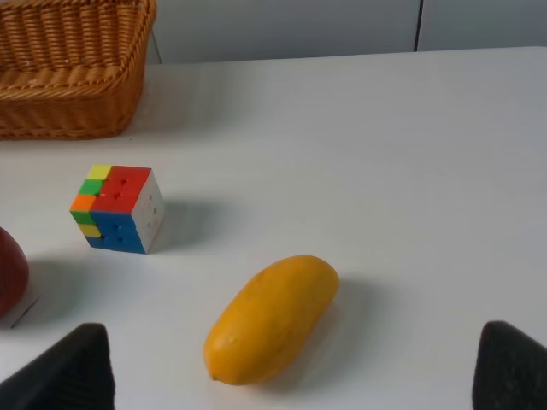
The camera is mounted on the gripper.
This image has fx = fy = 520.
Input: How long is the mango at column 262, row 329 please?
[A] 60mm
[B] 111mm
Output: B
